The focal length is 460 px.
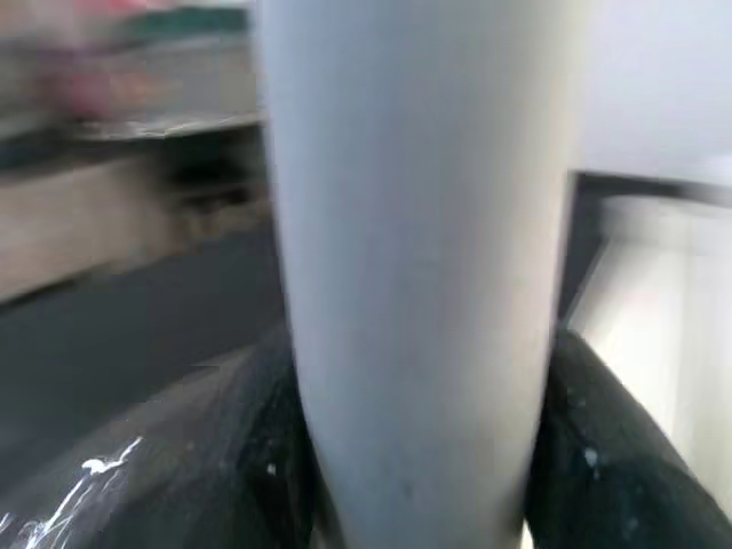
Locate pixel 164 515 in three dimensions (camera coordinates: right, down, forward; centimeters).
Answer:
(-2.3, 2.8, 5.3)

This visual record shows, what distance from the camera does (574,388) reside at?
62mm

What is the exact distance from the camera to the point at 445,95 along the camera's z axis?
0.04 meters

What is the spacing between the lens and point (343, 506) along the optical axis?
6.5cm

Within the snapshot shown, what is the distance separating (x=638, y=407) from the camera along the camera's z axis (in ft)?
0.20

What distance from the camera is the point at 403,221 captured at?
0.05 metres

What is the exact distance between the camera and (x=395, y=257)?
5.1 centimetres

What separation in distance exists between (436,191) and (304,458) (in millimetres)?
41

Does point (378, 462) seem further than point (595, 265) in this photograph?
No

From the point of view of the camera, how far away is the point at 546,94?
48mm

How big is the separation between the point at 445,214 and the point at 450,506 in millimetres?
39

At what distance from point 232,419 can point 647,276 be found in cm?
34.7

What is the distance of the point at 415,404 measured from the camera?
0.180 ft

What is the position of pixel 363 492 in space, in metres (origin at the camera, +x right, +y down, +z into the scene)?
(-0.001, 0.030, 0.062)

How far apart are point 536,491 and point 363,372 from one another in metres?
0.03

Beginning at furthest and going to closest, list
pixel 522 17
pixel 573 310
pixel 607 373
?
1. pixel 573 310
2. pixel 607 373
3. pixel 522 17

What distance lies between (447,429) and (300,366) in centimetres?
2.1

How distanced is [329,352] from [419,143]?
0.03 metres

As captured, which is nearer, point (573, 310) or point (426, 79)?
point (426, 79)

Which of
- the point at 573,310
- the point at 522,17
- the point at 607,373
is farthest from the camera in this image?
the point at 573,310

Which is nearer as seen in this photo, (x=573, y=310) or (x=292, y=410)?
(x=292, y=410)

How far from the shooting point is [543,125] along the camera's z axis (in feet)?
0.16

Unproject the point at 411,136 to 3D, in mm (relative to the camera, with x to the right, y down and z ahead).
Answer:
(4, -14, 47)
